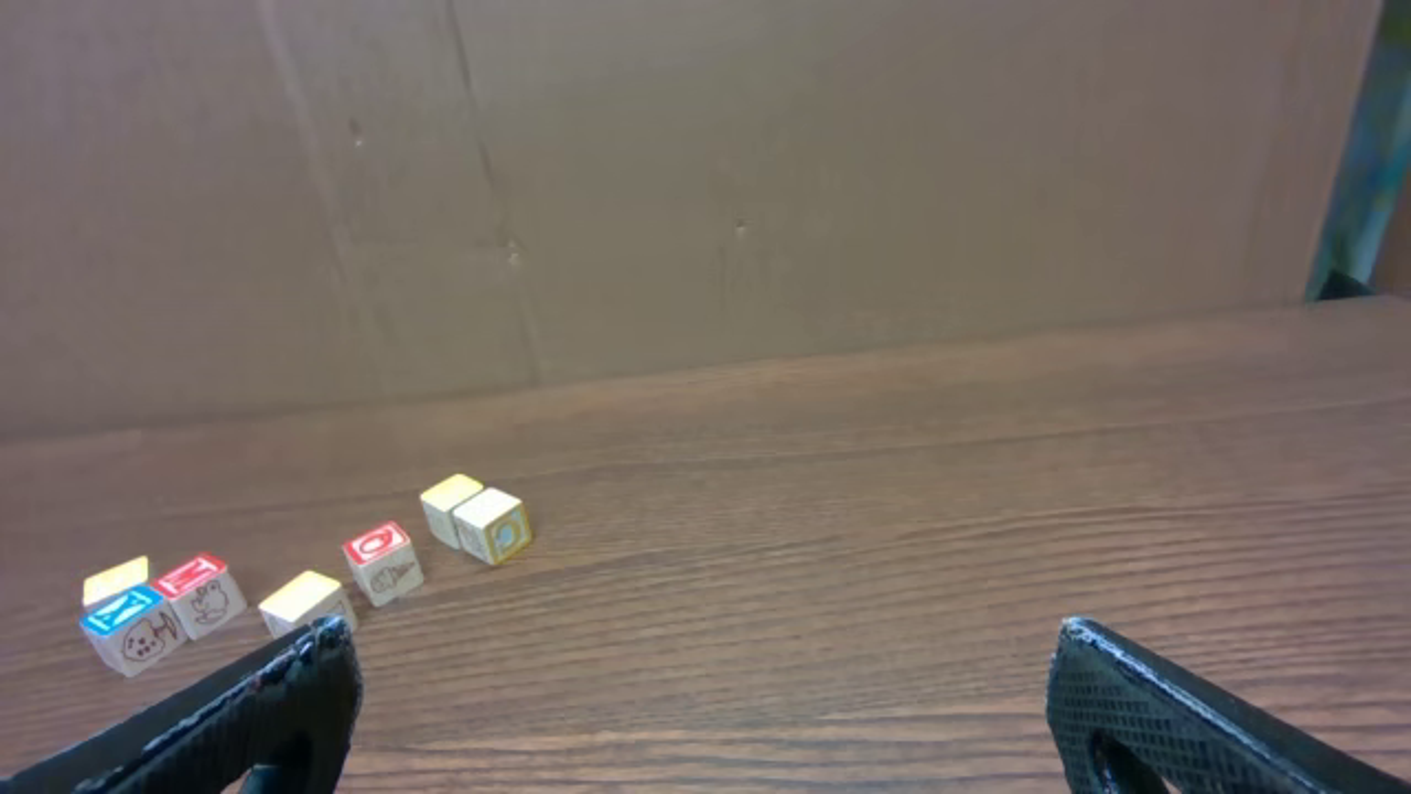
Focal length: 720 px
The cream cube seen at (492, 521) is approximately 42 millimeters in width.
